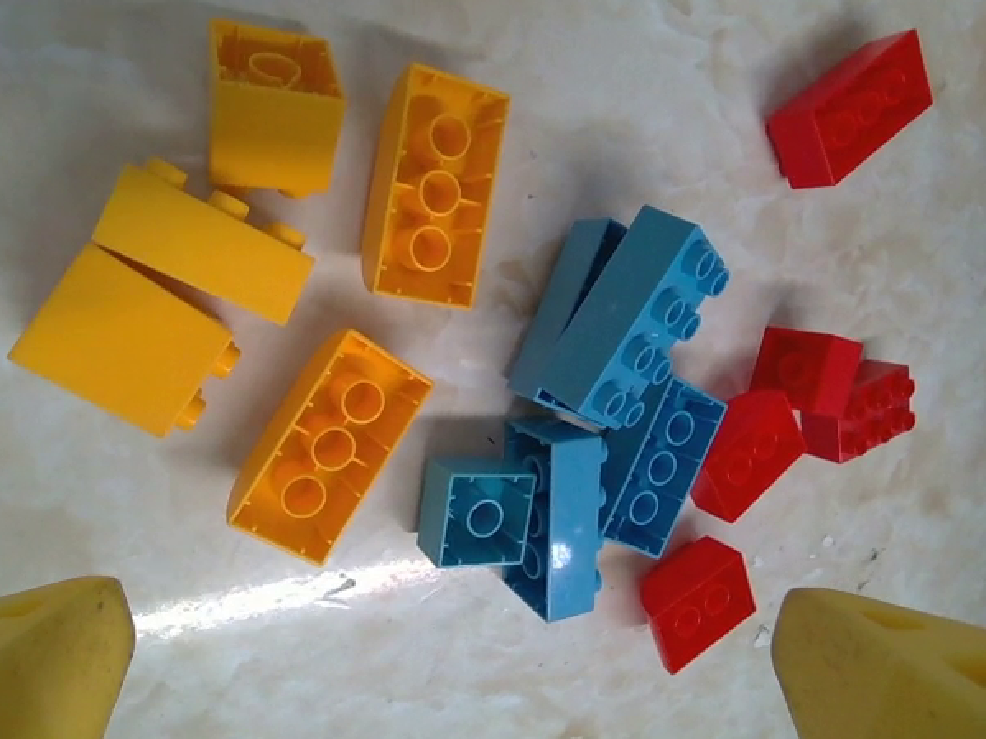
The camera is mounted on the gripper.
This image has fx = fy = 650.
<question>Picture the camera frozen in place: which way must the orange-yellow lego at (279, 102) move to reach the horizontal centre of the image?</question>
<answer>right</answer>
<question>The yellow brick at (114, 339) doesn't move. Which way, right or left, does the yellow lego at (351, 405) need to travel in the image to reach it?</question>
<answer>left</answer>
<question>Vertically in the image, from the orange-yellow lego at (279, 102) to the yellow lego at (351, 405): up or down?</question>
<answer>down</answer>
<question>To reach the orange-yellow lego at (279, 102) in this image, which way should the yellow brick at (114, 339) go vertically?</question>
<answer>up</answer>
